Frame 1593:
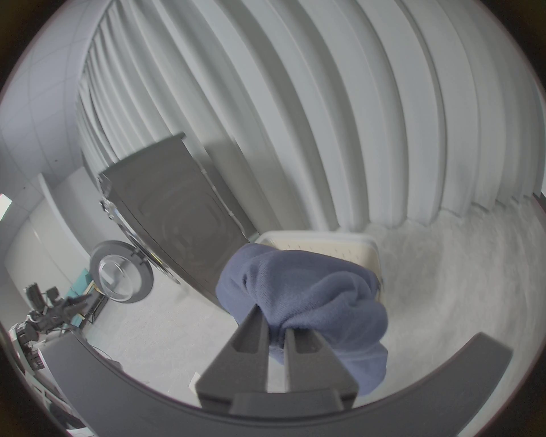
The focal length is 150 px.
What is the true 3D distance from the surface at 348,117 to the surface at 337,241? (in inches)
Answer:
18.8
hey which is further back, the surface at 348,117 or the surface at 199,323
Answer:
surface at 199,323
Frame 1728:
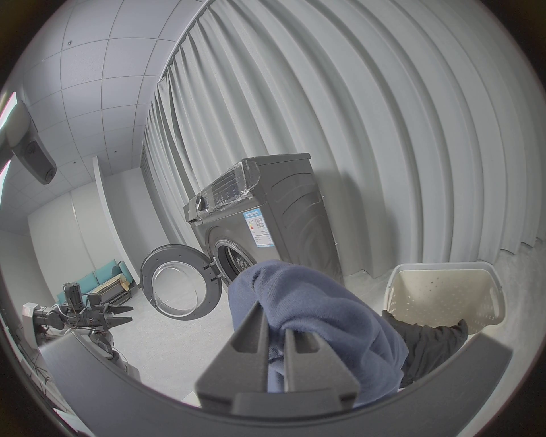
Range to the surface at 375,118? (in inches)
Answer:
21.2
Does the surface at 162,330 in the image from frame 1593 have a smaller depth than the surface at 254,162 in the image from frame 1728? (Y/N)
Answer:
N
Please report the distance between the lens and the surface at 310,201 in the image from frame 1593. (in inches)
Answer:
28.8
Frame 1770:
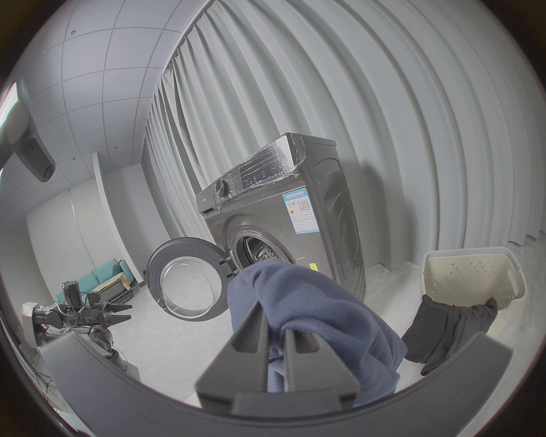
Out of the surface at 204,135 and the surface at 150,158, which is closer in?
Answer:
surface at 204,135
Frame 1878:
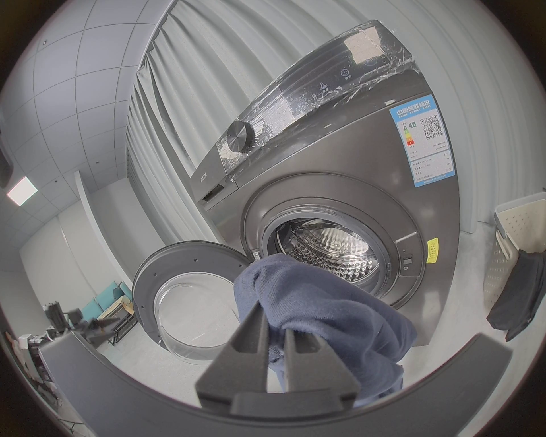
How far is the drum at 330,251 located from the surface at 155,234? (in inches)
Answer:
172.8
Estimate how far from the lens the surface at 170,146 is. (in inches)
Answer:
45.9
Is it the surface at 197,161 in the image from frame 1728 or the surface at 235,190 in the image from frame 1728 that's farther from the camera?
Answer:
surface at 197,161 in the image from frame 1728
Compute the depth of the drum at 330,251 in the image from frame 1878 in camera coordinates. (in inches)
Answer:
24.2
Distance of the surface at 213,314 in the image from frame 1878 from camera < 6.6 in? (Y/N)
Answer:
N
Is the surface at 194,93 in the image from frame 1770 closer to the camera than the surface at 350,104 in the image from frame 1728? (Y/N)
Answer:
N
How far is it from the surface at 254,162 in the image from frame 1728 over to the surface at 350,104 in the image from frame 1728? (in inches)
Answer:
26.0
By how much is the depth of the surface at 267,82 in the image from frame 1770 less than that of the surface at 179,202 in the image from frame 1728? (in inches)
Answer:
42.9
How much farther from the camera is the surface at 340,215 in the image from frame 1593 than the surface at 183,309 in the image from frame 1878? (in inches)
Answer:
17.1
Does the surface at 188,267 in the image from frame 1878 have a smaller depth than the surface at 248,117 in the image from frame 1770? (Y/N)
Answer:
Y
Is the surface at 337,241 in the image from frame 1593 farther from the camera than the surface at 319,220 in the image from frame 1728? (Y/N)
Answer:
N
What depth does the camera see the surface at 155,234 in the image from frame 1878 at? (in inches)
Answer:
130.9
